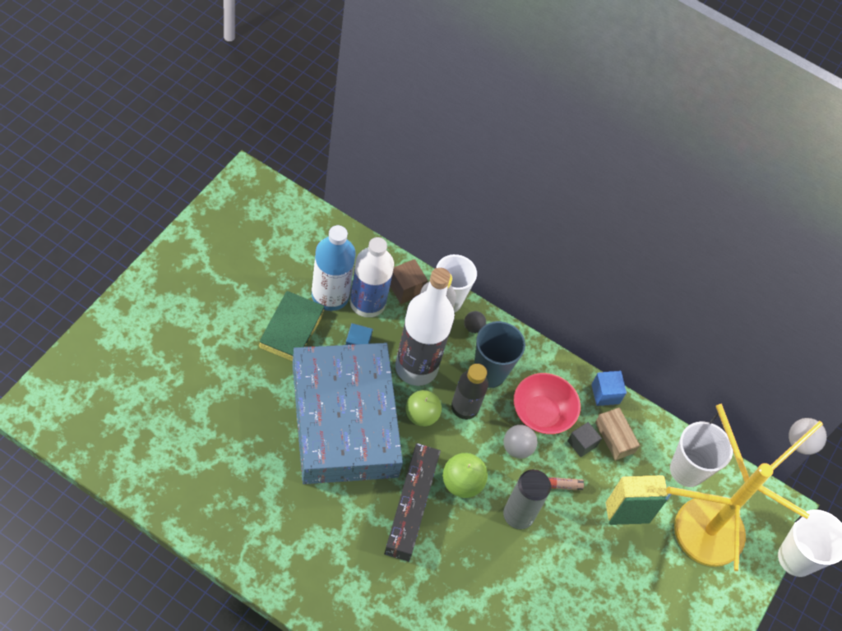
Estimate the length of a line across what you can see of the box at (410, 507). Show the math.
Actual size ≈ 19.3 cm
Opposite edges: (396, 558), (428, 447)
Size in pixels = sqrt((428 - 396)^2 + (558 - 447)^2) = 116 px
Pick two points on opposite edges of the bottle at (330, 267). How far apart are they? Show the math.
Actual size ≈ 6.6 cm
Opposite edges: (314, 266), (352, 270)
Size in pixels = sqrt((352 - 314)^2 + (270 - 266)^2) = 38 px
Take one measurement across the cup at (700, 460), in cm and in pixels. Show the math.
Actual size ≈ 10.7 cm
Opposite edges: (690, 486), (714, 425)
Size in pixels = sqrt((714 - 690)^2 + (486 - 425)^2) = 66 px
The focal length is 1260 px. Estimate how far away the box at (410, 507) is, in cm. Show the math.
Depth = focal length * actual size / size in pixels = 1260 * 19.3 / 116 = 209.6 cm
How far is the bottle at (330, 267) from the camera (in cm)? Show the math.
Depth = focal length * actual size / size in pixels = 1260 * 6.6 / 38 = 218.8 cm
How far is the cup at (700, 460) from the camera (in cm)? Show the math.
Depth = focal length * actual size / size in pixels = 1260 * 10.7 / 66 = 204.3 cm
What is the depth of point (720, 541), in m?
2.092
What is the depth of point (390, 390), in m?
2.101
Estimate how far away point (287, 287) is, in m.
2.250
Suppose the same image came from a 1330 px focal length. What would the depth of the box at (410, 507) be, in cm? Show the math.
Depth = focal length * actual size / size in pixels = 1330 * 19.3 / 116 = 221.3 cm
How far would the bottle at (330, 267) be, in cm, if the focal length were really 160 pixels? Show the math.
Depth = focal length * actual size / size in pixels = 160 * 6.6 / 38 = 27.8 cm
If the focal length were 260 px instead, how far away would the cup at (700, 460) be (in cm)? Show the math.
Depth = focal length * actual size / size in pixels = 260 * 10.7 / 66 = 42.2 cm
